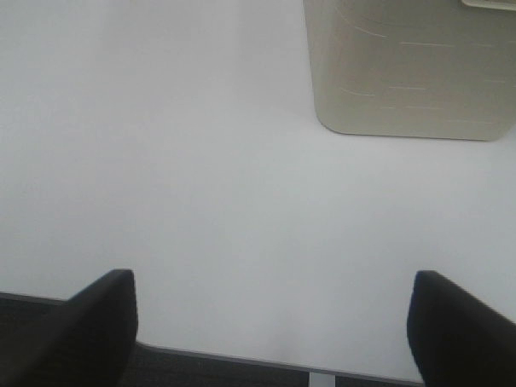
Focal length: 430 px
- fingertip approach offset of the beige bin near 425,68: 0.277 m
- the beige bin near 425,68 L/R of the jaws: right
